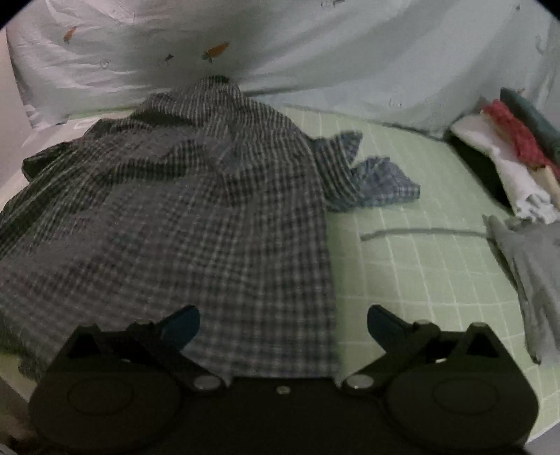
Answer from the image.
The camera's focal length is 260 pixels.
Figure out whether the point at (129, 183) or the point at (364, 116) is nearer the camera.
the point at (129, 183)

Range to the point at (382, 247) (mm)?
297 mm

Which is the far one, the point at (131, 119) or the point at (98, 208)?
the point at (131, 119)

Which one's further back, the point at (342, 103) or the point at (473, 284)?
the point at (342, 103)

